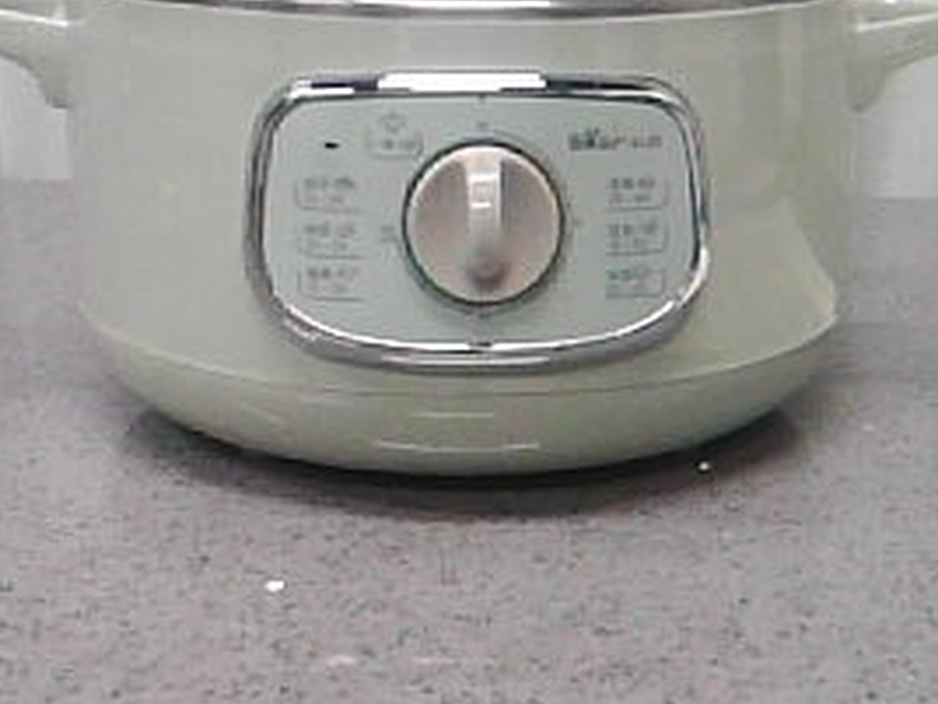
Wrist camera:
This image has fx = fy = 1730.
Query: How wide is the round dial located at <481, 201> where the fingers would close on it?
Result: 4.0 cm wide.
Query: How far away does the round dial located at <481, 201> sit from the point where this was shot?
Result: That's 42.9 cm.
